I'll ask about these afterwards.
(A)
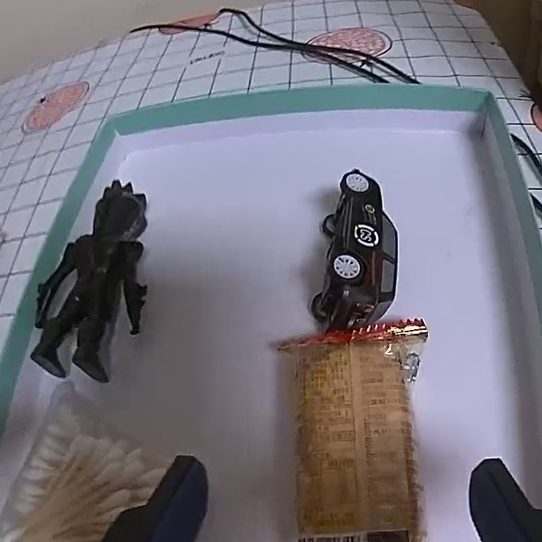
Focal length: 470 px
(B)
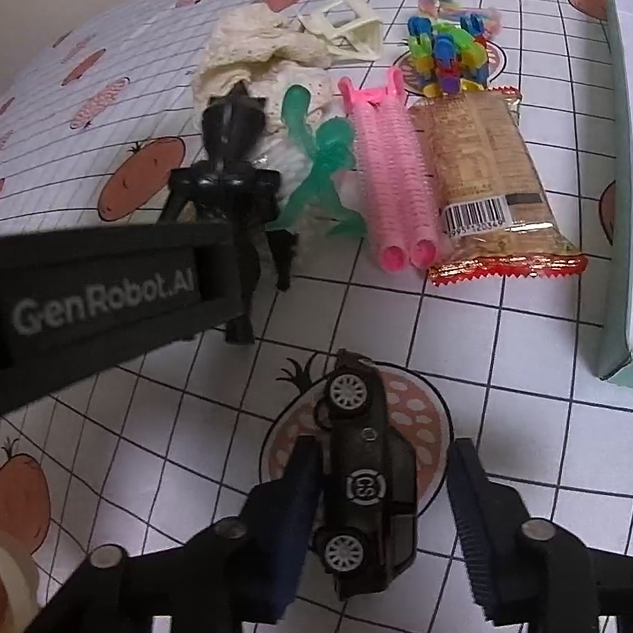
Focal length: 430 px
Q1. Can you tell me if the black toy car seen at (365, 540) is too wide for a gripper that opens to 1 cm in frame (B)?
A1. Yes.

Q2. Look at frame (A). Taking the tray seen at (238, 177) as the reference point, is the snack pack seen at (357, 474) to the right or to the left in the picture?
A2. Right.

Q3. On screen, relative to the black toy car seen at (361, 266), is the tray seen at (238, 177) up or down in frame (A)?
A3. Up.

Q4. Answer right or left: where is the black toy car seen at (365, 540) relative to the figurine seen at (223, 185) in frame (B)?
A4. Right.

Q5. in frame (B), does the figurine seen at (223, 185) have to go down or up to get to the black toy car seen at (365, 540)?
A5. Down.

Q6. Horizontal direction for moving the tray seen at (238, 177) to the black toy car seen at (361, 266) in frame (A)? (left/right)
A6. Right.

